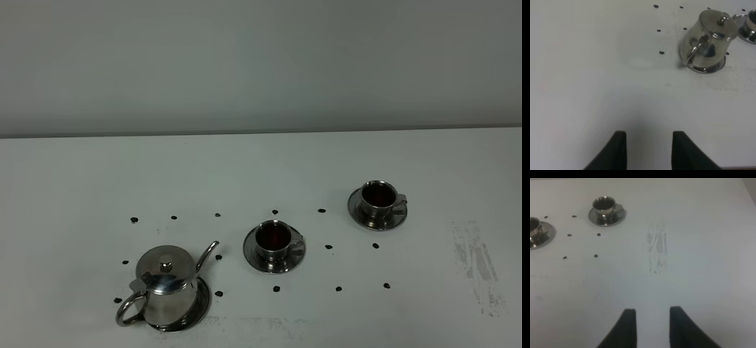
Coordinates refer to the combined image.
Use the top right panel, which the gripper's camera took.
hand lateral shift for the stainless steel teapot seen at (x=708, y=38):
11 centimeters right
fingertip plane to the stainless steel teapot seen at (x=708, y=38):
26 centimeters
